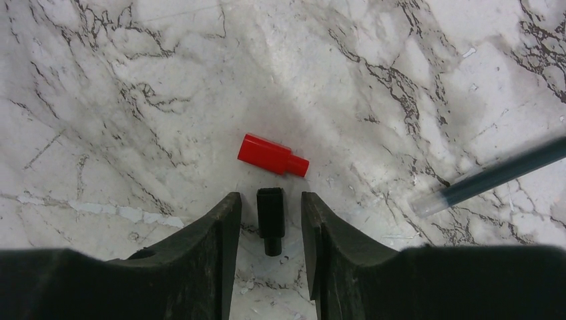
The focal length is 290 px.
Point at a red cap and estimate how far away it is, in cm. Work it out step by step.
Position in the image: (272, 155)
Endpoints: (241, 145), (307, 170)
Span in the image = sqrt((307 - 241)^2 + (170 - 145)^2) = 71 px
Physical span ≈ 3.4 cm
Distance = focal length * physical span / span in the image = 290 * 3.4 / 71 = 13.9 cm
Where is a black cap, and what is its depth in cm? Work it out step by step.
Position in the image: (269, 212)
Endpoints: (269, 188), (273, 256)
Span in the image = sqrt((273 - 269)^2 + (256 - 188)^2) = 68 px
Physical span ≈ 3.7 cm
Distance = focal length * physical span / span in the image = 290 * 3.7 / 68 = 15.8 cm
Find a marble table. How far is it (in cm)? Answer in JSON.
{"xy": [100, 80], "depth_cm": 14.4}
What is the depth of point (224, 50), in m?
0.141
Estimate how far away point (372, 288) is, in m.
0.047
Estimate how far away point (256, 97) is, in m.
0.145
